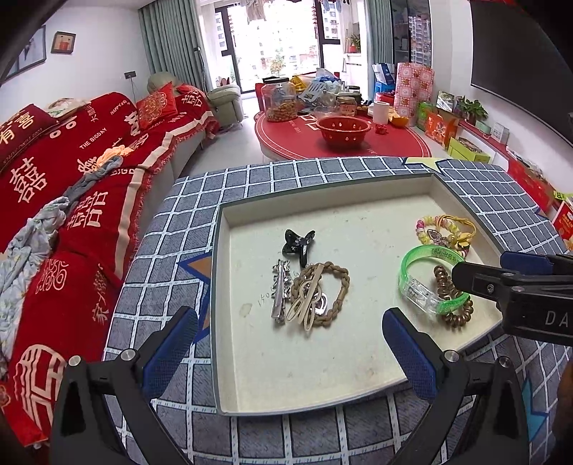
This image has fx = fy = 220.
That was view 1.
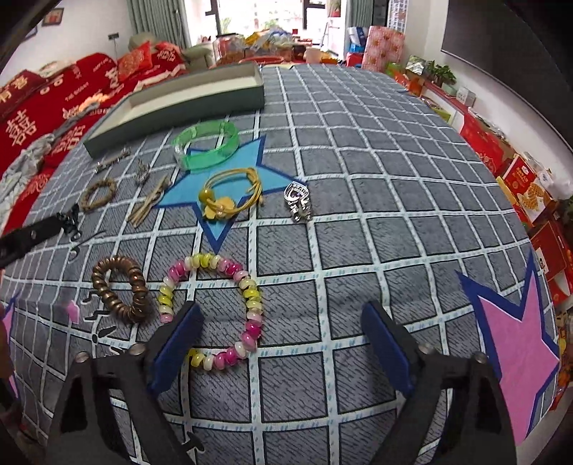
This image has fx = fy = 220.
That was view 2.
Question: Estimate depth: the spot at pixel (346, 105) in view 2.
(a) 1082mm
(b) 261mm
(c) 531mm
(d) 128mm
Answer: b

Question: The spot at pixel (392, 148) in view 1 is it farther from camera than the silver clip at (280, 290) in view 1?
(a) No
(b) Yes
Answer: b

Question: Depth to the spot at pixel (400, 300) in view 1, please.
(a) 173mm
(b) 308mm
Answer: a

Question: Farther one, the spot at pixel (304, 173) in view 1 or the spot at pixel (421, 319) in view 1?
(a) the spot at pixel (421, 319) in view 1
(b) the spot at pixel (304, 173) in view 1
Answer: b

